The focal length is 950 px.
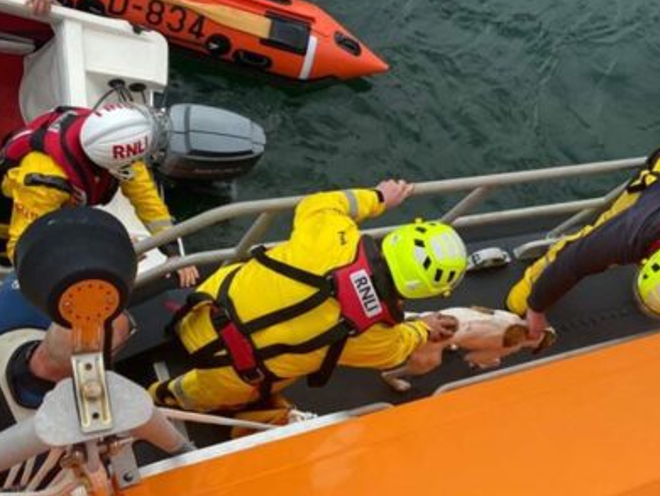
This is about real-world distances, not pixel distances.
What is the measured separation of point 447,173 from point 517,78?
1212mm

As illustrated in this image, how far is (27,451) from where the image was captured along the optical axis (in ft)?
5.77

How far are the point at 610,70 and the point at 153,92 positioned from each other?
4.28 metres

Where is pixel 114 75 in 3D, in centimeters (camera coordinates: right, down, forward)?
(-120, -97, 544)

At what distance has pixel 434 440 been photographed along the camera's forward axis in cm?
247

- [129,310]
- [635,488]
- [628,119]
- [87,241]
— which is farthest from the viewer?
[628,119]

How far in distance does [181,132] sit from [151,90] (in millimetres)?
375

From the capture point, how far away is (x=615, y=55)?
8.20 m

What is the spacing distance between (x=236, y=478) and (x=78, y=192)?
244 cm

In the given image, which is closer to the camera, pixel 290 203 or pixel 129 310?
pixel 290 203

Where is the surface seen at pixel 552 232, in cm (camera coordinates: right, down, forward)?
(125, -9, 530)

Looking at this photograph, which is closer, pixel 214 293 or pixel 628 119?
pixel 214 293

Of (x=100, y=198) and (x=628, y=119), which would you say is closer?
(x=100, y=198)

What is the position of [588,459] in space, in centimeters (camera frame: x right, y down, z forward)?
(67, 55, 241)

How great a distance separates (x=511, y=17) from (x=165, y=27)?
10.4 feet

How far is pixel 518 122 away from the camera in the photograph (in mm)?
7688

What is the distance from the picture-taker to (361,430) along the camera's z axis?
2.49m

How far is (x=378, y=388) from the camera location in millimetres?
4492

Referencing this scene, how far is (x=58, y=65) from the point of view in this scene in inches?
217

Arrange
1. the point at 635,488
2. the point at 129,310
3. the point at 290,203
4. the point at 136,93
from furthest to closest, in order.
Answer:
the point at 136,93 > the point at 129,310 > the point at 290,203 > the point at 635,488

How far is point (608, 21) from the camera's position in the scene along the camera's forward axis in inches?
330

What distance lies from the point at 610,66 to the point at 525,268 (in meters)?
3.61

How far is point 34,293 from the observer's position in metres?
1.55
